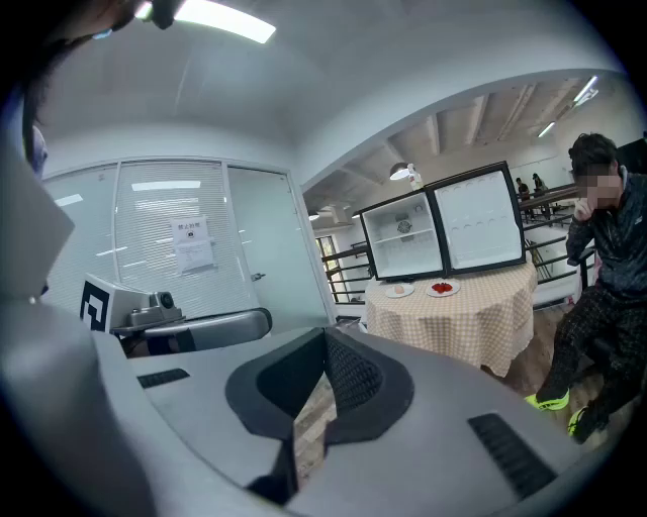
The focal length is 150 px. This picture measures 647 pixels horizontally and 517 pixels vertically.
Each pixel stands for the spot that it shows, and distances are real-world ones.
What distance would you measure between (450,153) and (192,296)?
6323 mm

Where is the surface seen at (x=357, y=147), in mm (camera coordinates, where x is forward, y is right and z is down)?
(1648, 403, -1323)

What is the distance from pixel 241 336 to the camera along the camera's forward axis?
0.10 meters

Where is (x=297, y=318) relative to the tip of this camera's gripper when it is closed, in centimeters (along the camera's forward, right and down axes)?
(181.0, -35.0, 79.4)

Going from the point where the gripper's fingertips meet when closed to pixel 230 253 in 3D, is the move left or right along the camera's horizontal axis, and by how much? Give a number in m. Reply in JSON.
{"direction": "left", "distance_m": 0.944}

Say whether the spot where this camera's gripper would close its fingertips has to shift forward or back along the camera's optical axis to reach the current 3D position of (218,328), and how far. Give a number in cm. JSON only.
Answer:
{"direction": "back", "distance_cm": 1.9}

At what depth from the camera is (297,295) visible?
1.99 m

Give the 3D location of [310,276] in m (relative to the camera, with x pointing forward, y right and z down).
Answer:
(2.208, -0.203, 0.315)

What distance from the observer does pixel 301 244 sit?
2194mm

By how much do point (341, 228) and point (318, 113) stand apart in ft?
11.08

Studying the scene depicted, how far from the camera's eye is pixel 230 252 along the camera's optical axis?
1.41 m

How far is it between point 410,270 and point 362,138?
1639 millimetres

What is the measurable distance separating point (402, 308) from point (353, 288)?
2.52 metres

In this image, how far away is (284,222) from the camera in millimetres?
2036

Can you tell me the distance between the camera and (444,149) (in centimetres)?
330.4

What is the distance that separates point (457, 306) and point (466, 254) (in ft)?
0.95

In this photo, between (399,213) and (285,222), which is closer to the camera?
(399,213)

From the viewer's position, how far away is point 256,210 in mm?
1744

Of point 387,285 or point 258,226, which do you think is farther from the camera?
point 258,226

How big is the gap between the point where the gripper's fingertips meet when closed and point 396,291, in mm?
779

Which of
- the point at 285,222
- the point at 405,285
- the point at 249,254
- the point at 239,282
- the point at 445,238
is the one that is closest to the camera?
the point at 445,238

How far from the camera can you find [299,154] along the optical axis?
226.1 centimetres

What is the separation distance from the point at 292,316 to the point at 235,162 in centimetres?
207.0

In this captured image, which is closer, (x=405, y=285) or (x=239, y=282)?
(x=405, y=285)

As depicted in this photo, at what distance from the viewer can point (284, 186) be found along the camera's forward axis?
7.002ft

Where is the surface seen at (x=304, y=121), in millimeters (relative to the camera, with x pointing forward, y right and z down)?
(2075, -334, -2231)

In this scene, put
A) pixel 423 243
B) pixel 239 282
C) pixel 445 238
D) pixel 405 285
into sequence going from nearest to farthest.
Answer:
pixel 445 238 → pixel 405 285 → pixel 423 243 → pixel 239 282
